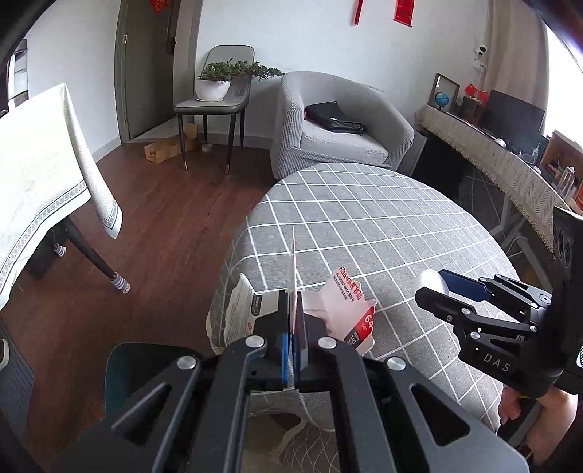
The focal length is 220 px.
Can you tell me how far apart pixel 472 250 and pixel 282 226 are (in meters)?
0.310

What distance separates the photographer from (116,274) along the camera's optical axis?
602 mm

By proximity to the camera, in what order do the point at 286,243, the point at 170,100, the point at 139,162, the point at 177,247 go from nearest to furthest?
1. the point at 286,243
2. the point at 177,247
3. the point at 139,162
4. the point at 170,100

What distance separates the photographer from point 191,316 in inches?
25.84

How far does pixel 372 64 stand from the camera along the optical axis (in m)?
1.109

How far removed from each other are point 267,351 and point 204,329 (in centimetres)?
66.2

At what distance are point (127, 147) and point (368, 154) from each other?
78.84 inches

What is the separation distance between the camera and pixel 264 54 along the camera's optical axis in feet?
3.664

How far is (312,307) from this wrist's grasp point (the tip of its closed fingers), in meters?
0.015

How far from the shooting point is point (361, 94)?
1.154 meters

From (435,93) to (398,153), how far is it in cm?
82.6

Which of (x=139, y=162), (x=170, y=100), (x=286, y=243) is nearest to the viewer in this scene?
(x=286, y=243)

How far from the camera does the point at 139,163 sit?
4.370ft

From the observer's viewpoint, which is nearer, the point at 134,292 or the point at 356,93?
the point at 134,292

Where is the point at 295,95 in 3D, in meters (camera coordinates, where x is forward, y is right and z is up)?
(0.850, 0.026, 0.651)

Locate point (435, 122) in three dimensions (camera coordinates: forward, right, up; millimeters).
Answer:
(1135, 999, 811)

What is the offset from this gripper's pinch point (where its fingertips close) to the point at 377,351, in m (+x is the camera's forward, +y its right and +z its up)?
(0.025, 0.071, -0.054)

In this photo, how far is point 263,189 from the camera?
1.221 m

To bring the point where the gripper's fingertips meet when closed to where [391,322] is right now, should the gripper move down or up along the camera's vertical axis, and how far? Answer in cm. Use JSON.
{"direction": "down", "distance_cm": 3.8}

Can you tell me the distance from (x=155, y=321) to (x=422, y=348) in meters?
0.742

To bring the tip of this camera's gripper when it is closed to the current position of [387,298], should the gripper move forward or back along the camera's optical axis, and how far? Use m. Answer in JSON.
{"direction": "forward", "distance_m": 0.065}

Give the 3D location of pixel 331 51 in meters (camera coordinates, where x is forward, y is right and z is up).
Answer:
(1.078, 0.281, 1.274)

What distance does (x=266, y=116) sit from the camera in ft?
4.695

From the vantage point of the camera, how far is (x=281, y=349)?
0.077 metres

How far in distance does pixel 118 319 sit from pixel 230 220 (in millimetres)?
654

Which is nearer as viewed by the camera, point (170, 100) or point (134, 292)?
point (134, 292)

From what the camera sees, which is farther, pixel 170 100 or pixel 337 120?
pixel 170 100
